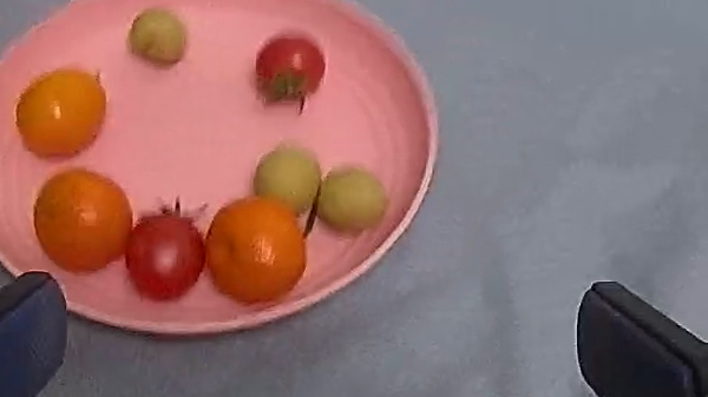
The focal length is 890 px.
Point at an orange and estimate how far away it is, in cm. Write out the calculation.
Pixel: (256, 246)
Edges: (256, 197), (256, 303)
Apparent size = 303 - 197 = 106 px
Real size ~ 3.8 cm
Depth = focal length * real size / apparent size = 890 * 3.8 / 106 = 31.9 cm
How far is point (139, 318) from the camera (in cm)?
29.9
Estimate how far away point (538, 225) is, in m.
0.346
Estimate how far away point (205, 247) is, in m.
0.313
